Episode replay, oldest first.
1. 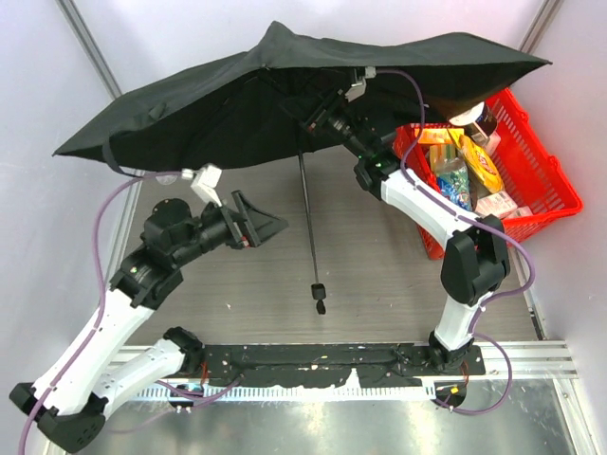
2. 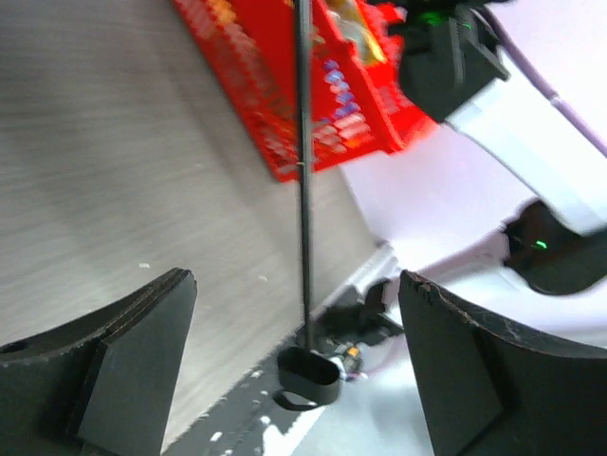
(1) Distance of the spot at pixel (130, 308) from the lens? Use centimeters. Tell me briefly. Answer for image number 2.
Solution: Around 9.9 centimetres.
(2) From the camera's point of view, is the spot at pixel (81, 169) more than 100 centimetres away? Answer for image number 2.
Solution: No.
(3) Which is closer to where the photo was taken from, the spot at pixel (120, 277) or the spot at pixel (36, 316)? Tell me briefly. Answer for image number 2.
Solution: Looks like the spot at pixel (36, 316).
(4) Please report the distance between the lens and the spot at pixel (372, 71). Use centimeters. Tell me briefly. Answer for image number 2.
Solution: I'd estimate 73.5 centimetres.
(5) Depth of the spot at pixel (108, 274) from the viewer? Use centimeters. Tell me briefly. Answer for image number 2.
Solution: Estimated at 40.3 centimetres.
